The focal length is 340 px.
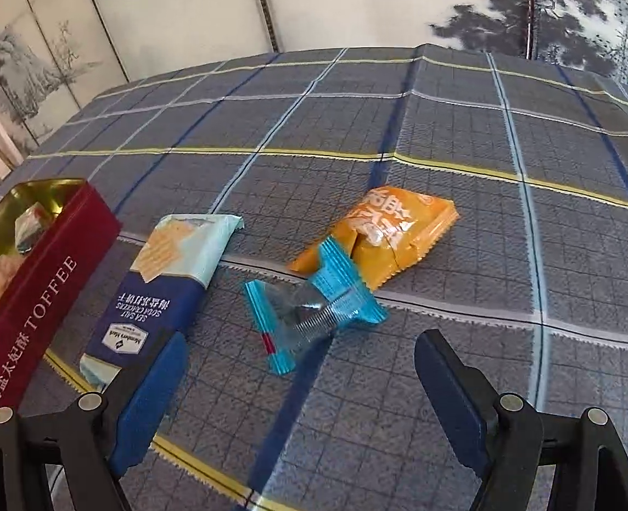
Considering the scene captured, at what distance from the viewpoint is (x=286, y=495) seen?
0.111 m

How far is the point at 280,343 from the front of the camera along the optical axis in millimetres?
143

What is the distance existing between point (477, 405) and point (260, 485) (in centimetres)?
9.5

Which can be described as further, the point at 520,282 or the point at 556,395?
the point at 520,282

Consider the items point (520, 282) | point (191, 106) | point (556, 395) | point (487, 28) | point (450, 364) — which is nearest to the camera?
point (450, 364)

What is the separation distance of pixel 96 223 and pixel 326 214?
170mm

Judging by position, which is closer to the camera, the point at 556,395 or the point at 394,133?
the point at 556,395

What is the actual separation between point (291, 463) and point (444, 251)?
5.07 inches

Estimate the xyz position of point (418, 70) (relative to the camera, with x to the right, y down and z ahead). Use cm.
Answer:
(11.9, -20.5, 32.5)

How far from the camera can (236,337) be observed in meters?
0.163

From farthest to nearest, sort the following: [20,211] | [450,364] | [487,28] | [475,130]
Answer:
[487,28], [20,211], [475,130], [450,364]

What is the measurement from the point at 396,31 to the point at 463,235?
511mm

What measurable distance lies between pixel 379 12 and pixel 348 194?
1.584 ft

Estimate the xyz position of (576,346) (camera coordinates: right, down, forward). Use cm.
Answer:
(12.7, 4.5, 12.2)

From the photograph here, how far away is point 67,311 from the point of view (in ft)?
0.631

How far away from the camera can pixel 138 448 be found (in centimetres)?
6.6

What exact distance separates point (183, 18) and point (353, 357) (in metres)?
0.795

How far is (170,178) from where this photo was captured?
0.271 m

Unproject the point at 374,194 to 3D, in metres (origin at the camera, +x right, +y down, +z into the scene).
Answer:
(0.029, -0.029, 0.160)

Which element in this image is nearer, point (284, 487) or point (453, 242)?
point (284, 487)

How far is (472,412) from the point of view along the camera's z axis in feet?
0.226

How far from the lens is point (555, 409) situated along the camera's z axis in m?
0.108

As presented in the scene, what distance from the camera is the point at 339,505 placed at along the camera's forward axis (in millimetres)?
106
